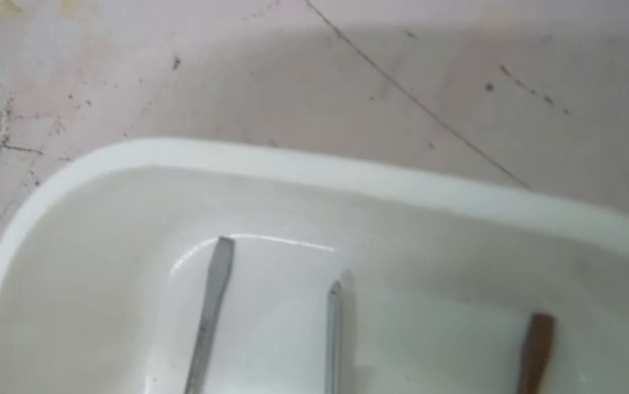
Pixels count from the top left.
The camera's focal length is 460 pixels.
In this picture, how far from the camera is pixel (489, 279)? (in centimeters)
approx. 14.1 centimeters
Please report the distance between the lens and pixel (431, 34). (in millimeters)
approx. 151 millimeters
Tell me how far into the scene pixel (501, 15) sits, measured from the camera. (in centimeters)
approx. 14.9 centimeters
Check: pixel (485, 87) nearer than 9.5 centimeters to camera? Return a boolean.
false
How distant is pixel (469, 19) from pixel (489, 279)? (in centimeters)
approx. 7.0 centimeters
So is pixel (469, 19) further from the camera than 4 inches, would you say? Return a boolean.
true
